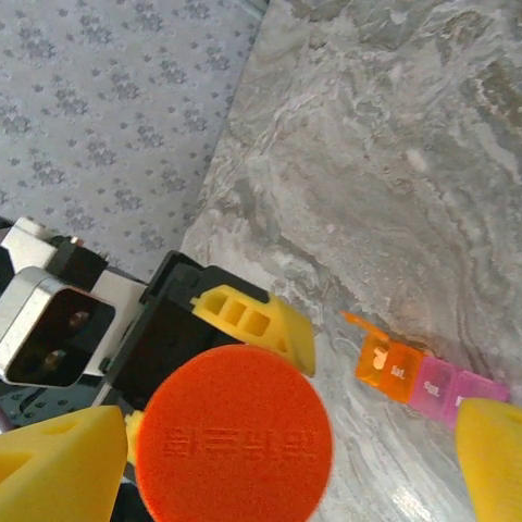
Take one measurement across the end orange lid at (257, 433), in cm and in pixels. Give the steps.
Actual size ≈ 4.8 cm
Edge pixels: (138, 433), (331, 433)
Size in pixels = 331 - 138 = 193 px
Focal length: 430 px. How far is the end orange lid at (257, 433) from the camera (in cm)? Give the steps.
Distance = focal length × actual size / size in pixels = 430 × 4.8 / 193 = 10.7 cm
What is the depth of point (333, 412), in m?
0.388
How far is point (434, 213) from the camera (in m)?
0.355
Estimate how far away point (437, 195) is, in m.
0.357
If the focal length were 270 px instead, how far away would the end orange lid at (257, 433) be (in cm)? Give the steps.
Distance = focal length × actual size / size in pixels = 270 × 4.8 / 193 = 6.7 cm
